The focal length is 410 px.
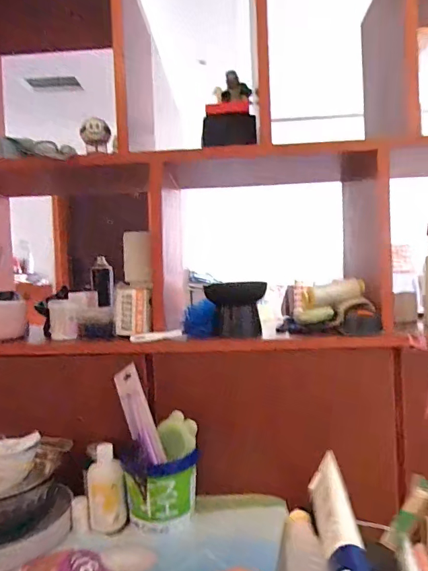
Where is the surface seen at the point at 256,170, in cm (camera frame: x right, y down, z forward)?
(10.9, -29.3, 104.7)

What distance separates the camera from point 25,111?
121.4 cm

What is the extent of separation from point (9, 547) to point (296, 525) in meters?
0.501

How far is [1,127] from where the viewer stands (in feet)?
3.634

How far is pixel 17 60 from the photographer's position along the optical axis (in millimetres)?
1169

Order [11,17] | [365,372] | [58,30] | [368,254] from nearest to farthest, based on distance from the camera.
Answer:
[365,372] → [368,254] → [11,17] → [58,30]

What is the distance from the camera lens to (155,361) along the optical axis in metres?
0.798

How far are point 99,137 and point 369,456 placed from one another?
33.70 inches

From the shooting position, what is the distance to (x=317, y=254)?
1207 mm

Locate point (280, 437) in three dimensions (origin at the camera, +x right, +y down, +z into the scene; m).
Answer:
(0.136, 0.308, 0.832)

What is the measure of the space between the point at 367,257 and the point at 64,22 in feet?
3.787

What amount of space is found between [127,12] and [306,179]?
1.947 ft

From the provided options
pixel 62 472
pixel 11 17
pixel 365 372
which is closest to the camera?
pixel 62 472

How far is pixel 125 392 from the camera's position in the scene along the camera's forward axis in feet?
2.517

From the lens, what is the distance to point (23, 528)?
0.673 m

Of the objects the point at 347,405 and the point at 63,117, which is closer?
the point at 347,405

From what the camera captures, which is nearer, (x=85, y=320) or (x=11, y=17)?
(x=85, y=320)

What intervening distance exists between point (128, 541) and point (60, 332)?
0.415m

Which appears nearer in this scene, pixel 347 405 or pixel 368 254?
pixel 347 405

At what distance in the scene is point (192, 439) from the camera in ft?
2.395

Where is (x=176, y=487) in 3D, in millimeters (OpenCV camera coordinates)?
(-62, 338, 684)

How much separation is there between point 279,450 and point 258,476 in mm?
65

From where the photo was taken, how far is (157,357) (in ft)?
2.621
